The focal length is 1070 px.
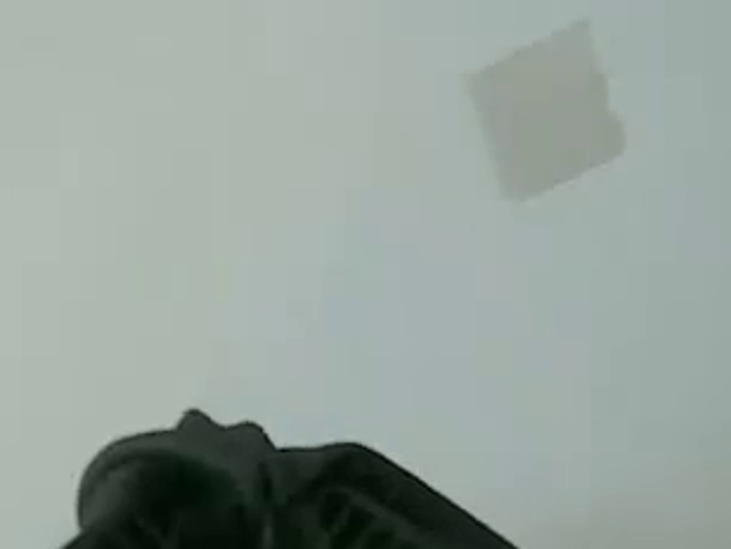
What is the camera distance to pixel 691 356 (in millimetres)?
482

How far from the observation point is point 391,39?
1.402 feet

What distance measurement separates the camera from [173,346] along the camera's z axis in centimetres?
42.5

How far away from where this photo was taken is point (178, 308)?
42.2cm

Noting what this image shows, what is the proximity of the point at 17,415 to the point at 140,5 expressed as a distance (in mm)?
164

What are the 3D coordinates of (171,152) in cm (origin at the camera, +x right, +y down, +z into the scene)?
(-7.5, -4.7, 40.8)

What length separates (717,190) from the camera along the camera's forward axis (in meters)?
0.471

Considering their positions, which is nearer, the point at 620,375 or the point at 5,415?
the point at 5,415

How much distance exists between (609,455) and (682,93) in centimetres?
16.1

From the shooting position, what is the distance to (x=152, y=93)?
1.321 feet

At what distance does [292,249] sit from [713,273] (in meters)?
0.188

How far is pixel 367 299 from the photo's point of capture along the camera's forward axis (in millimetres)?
446

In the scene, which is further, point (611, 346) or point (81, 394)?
point (611, 346)

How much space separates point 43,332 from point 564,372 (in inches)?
8.72

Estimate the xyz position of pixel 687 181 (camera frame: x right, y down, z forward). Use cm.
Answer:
(13.8, -4.0, 46.8)

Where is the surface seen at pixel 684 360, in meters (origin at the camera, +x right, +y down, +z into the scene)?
(0.142, 0.039, 0.482)

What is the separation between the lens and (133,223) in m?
0.411

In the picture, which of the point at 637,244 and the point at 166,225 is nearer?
the point at 166,225

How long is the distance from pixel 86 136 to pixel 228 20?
0.069 metres

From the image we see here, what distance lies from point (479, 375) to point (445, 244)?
0.059 m

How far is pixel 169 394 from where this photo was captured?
1.397ft
